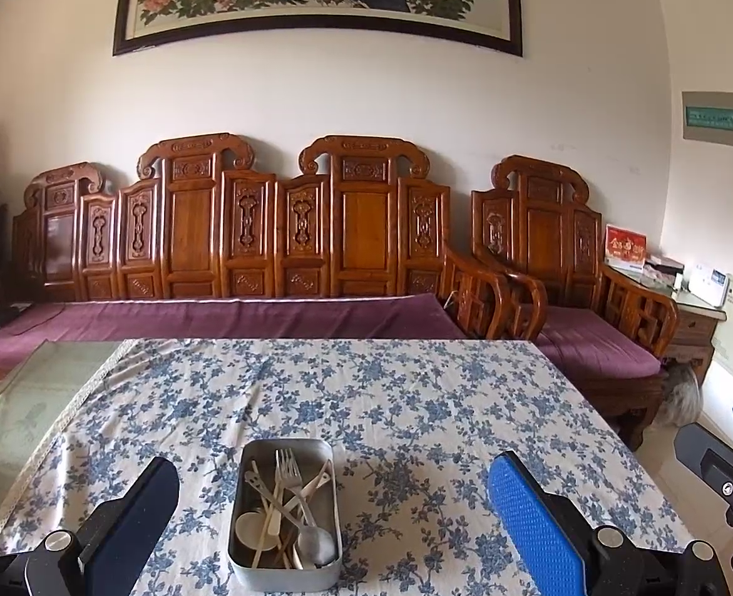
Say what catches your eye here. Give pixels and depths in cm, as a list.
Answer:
- armchair (573, 273): 161.1 cm
- metal spoon (317, 543): 37.0 cm
- carved wooden sofa (236, 238): 146.5 cm
- blue-flowered tablecloth (399, 398): 69.4 cm
- rectangular metal tin (282, 572): 30.0 cm

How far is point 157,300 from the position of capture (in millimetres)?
1402

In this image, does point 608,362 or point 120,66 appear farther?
point 120,66

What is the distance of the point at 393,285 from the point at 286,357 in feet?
2.65

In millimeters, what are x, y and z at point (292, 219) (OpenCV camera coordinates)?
(-288, -315, 1484)

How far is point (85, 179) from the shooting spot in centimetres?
134.5

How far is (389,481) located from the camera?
0.50 meters

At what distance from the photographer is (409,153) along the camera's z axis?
4.861 ft

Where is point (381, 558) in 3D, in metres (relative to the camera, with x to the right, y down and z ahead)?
(0.023, 0.300, 0.373)

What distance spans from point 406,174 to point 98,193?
134.2cm

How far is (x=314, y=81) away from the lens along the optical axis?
1.40m

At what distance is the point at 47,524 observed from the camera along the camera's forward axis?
31.5 cm

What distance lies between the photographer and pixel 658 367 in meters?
1.08

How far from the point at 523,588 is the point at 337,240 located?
52.74 inches

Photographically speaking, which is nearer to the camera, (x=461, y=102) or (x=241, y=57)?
(x=241, y=57)

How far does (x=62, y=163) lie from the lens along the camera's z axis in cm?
133.1

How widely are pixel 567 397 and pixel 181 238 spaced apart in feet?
4.78
